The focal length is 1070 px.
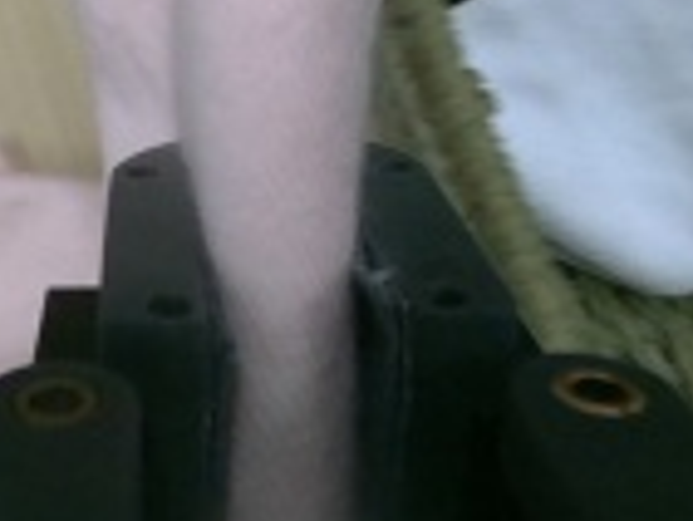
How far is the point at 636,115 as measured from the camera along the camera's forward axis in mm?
248

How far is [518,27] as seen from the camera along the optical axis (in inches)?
9.67

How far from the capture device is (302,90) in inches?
3.11

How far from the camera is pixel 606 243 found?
0.250 m

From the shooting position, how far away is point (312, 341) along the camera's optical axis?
0.285 ft

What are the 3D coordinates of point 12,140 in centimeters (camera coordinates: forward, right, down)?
(28.0, -9.1, -3.3)

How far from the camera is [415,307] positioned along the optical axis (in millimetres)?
79

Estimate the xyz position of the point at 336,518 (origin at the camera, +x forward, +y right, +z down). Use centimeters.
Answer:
(9.7, -0.1, 2.2)

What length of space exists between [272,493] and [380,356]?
19 millimetres

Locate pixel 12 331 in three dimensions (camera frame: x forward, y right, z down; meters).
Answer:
(0.268, -0.086, 0.019)

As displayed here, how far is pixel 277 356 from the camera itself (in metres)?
0.086

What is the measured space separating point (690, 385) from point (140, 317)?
0.211 metres

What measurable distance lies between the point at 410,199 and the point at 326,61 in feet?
0.071

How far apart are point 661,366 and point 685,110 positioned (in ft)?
0.196

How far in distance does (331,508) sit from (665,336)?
7.27 inches

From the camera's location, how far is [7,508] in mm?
60

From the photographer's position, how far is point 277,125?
0.080m
